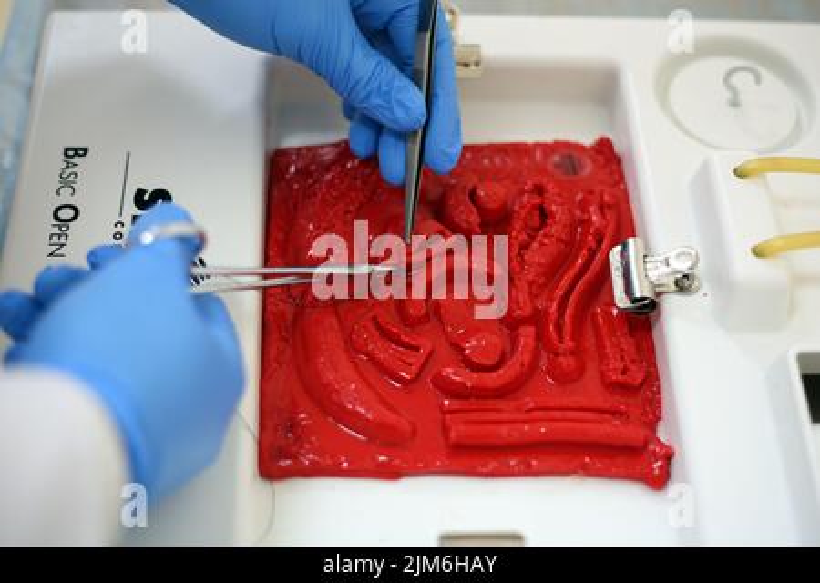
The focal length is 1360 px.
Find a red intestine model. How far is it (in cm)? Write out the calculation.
Position in the image: (452, 354)
Endpoints: (266, 325), (649, 332)
Apparent size = √((649 − 266)² + (332 − 325)²) = 383 px
Real size ≈ 18.5 cm
Distance = focal length × real size ÷ apparent size = 1360 × 18.5 ÷ 383 = 65.7 cm
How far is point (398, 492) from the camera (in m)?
0.634
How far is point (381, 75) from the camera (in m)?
0.666
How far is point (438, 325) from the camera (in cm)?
66.6
